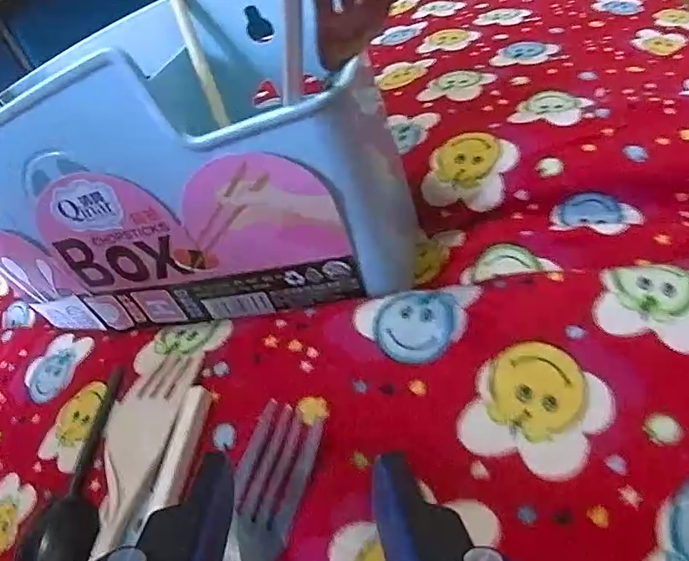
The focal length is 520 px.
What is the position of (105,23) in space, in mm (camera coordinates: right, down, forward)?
(-353, -407, 660)

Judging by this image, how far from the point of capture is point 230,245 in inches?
6.44

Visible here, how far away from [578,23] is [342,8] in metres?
0.255

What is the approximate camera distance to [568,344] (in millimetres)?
129

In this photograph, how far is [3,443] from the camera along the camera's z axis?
181 mm

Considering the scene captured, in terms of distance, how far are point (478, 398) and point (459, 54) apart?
0.223 metres

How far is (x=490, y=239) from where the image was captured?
194 mm

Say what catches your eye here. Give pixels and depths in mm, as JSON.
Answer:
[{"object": "red cloth", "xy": [631, 341], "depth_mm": 123}, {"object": "pale chopstick", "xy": [176, 466], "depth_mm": 138}, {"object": "box", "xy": [163, 190], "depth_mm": 149}, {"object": "metal fork", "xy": [272, 491], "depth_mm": 128}]

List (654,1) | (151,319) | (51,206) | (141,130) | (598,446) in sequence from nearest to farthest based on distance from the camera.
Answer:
(598,446) → (141,130) → (51,206) → (151,319) → (654,1)

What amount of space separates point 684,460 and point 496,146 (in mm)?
141

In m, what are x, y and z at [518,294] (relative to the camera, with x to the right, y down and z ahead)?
(0.052, 0.003, 0.146)

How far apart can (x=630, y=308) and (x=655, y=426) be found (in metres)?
0.036

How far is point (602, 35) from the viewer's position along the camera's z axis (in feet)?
0.837

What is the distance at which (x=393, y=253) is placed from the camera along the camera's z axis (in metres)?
0.175

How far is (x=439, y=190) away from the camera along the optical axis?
20.4 cm

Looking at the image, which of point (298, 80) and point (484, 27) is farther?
point (484, 27)

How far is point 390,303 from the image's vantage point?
0.162 meters

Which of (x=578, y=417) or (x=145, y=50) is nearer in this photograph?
(x=578, y=417)
